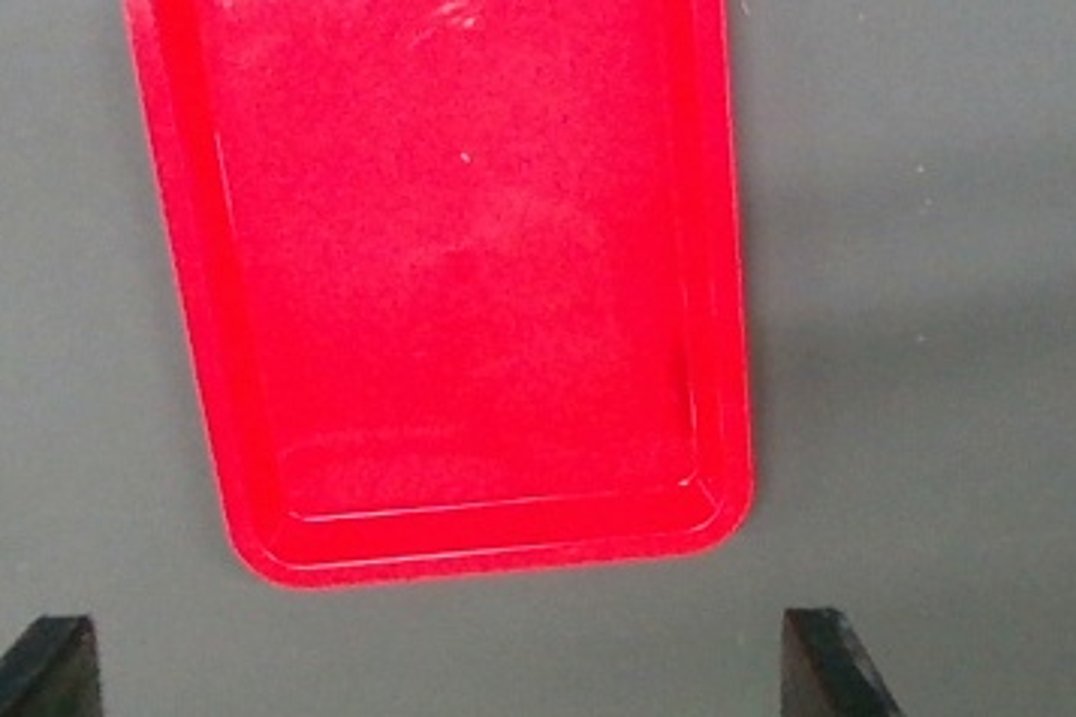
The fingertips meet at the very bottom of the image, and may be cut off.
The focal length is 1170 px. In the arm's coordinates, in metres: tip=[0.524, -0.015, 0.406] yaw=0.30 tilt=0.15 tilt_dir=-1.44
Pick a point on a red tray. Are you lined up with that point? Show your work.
Red tray: at (438, 112)
Going straight down, the gripper lands at: (519, 175)
Gap right in the picture ~ -0.037 m
Gap up in the picture ~ 0.031 m
Picture right, in the arm's axes = (cos(yaw), sin(yaw)) = (cos(0.30), sin(0.30)) = (0.955, 0.296)
Picture up, in the arm's axes = (-sin(yaw), cos(yaw)) = (-0.296, 0.955)
Move = gap right * picture right + gap up * picture up = -0.037 * (0.955, 0.296) + 0.031 * (-0.296, 0.955) = (-0.045, 0.019) m
New position = tip + move = (0.524, -0.015) + (-0.045, 0.019) = (0.479, 0.004) m
Distance to move = sqrt((-0.045)**2 + 0.019**2) = 0.049 m
Lined up (within 0.02 m)? 0.049 >= 0.02, so no
